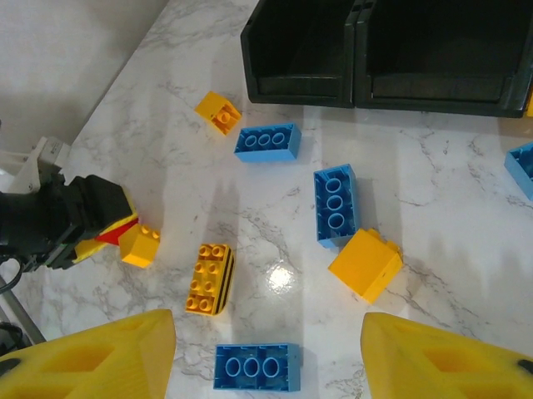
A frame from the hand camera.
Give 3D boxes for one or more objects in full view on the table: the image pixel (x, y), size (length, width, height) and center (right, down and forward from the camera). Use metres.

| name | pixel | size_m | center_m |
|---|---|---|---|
| blue toy brick | [274, 143] | [0.069, 0.038, 0.024] | [0.002, -0.055, 0.336] |

